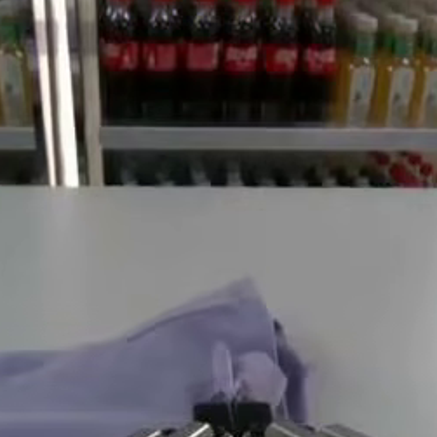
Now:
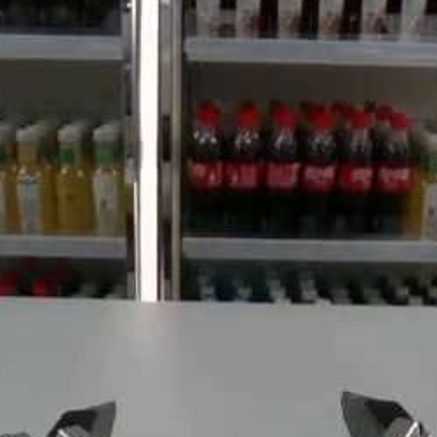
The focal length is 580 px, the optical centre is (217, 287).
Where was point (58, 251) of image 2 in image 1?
out of view
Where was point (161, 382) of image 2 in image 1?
[51, 270]
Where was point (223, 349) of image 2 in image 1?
[123, 235]
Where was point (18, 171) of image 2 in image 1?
out of view
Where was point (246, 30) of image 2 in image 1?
out of view
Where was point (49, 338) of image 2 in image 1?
out of view
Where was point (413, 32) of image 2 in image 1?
out of view
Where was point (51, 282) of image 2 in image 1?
out of view
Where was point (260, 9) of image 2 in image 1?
out of view
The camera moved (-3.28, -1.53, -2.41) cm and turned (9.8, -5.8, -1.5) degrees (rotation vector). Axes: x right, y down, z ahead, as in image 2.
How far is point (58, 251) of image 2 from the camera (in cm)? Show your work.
In image 1: out of view, so can't triangulate
Depth by eye ~ 110.0 cm
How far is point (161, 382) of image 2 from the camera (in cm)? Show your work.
In image 1: (51, 270)
Lens distortion: small
Corrected for the turn = (51, 270) rotated by (-9.8, 5.8, 1.5) degrees = (111, 366)
Shift in x = 111 - 161 = -50 px
Pixels from centre = 111 - 217 = -106 px
Depth = (focal length * move right - pixels from centre * move ahead) / shift = (580 * (-3.28) - (-106) * (-2.41)) / (-50) = (-1902.4 - 255.46) / (-50) = -2157.86 / (-50) = 43.2 cm
